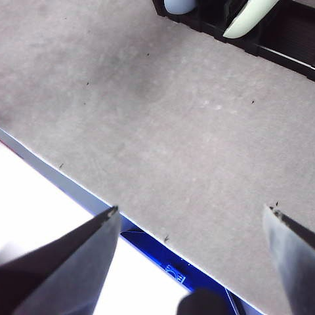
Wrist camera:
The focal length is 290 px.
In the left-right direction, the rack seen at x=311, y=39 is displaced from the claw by 0.185 m right.
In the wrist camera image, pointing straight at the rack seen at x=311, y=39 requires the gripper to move up.
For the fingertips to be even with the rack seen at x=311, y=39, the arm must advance 0.401 m.
